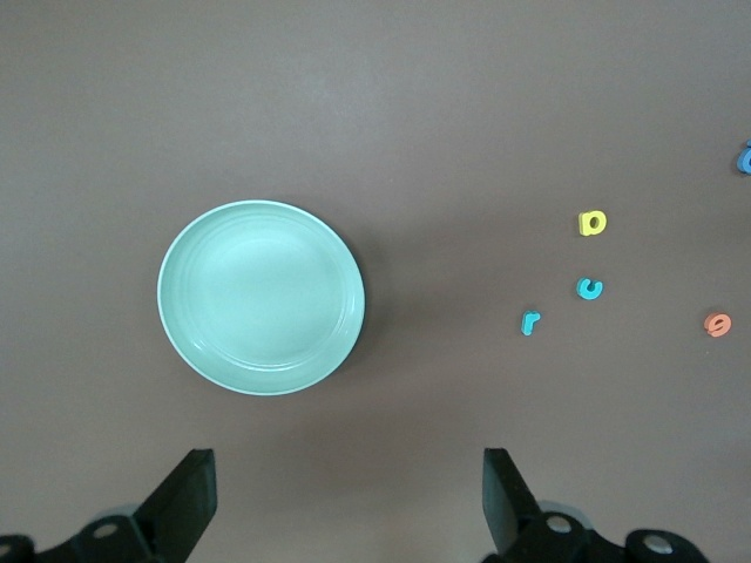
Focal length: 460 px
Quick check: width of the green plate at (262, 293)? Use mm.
Approximately 197 mm.
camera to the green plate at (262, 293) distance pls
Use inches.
Approximately 18.0 in.
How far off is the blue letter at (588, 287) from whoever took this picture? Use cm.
Approximately 48.2 cm.
